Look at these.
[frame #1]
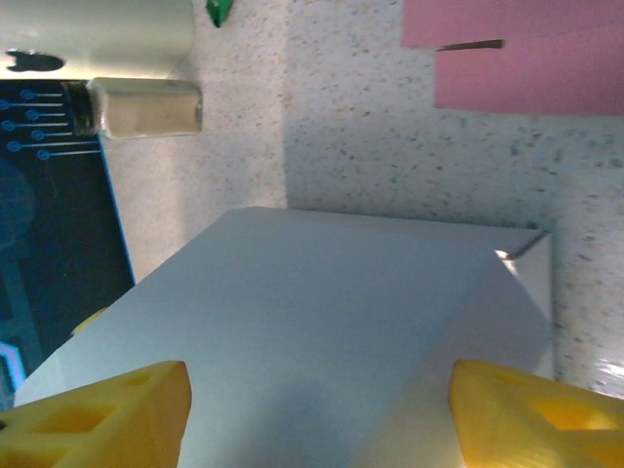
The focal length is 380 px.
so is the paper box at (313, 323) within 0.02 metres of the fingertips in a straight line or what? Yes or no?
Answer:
no
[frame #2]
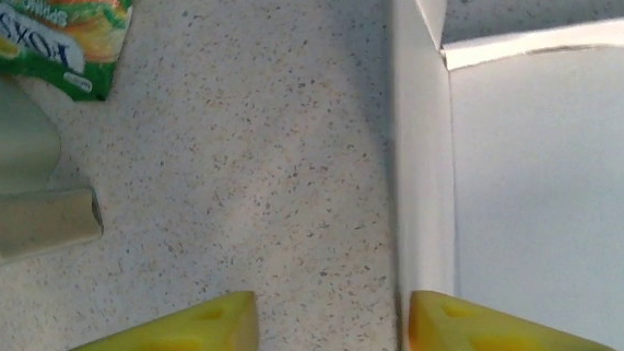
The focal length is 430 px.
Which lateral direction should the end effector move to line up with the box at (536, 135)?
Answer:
right
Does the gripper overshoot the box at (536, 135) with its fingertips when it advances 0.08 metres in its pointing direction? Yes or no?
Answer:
no
